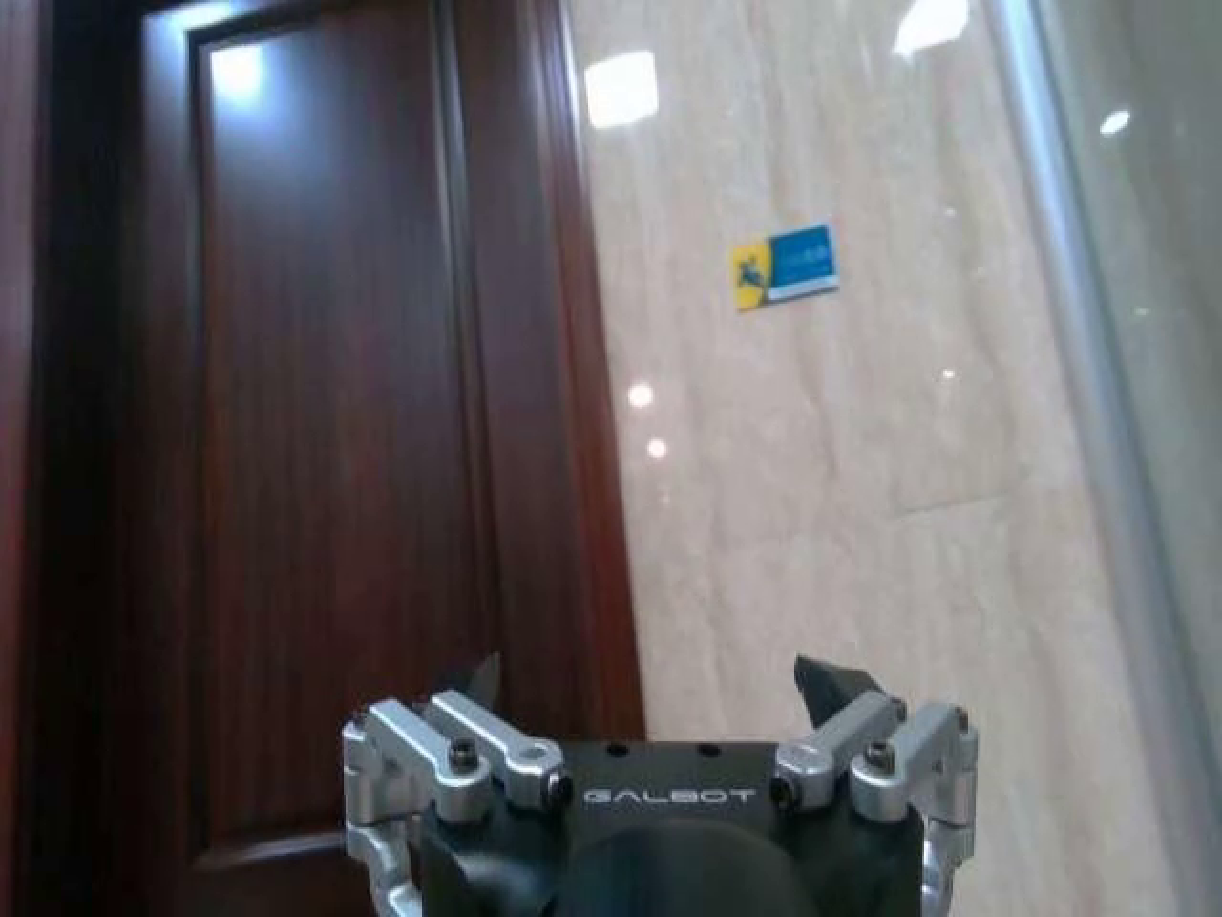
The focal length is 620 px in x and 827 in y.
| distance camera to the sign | 75.1 cm. |
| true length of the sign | 12.3 cm. |
